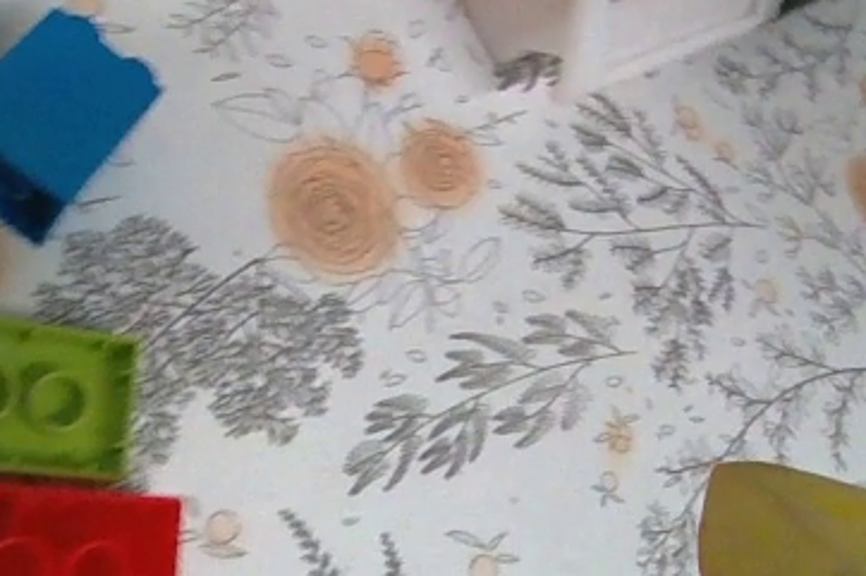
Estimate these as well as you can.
Q1. In standard image coordinates, is the x value of the red block at pixel <84, 560> less than half the image width?
A1. yes

Q2. Is the strip of image to the left of the red block at pixel <84, 560> wider than the strip to its right?
A2. no

